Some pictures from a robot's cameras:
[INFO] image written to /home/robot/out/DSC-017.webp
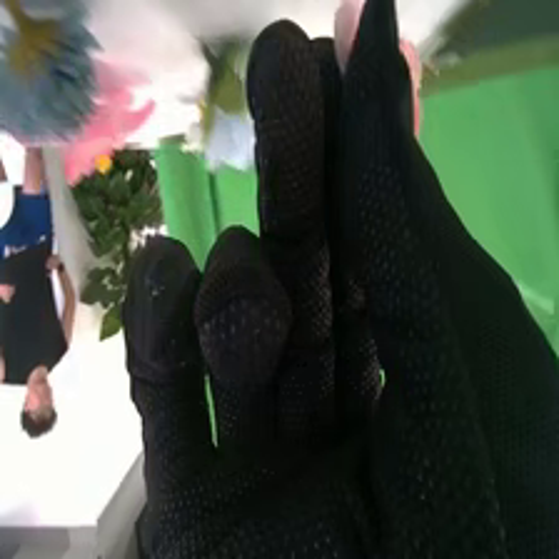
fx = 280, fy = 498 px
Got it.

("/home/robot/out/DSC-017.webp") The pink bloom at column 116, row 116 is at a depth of 17 cm.
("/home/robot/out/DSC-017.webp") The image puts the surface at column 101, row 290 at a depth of 270 cm.
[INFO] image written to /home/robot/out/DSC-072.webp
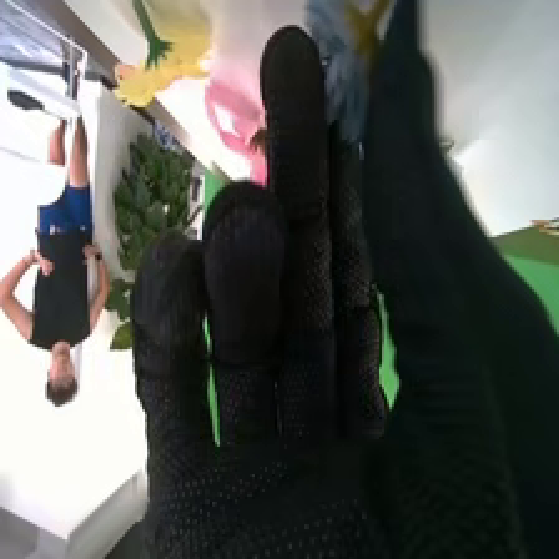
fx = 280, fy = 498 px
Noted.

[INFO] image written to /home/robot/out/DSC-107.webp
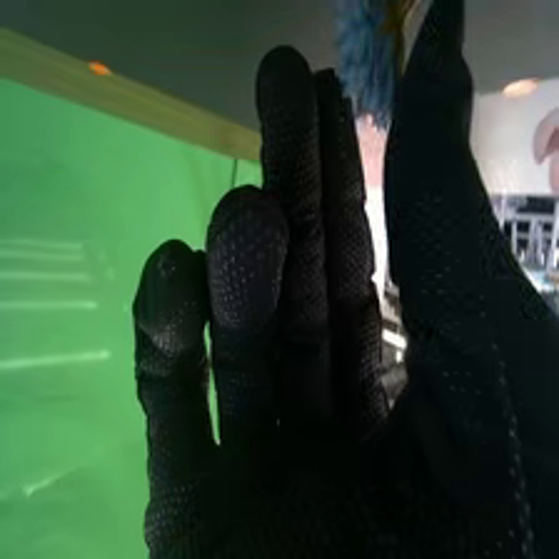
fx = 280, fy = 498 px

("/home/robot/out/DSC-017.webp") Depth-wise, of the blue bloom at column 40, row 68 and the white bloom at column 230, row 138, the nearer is the blue bloom.
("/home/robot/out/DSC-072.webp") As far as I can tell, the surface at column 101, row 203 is 259 cm from the camera.
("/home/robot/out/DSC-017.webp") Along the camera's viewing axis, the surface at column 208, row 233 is 128 cm out.
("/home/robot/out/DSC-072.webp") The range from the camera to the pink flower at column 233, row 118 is 18 cm.
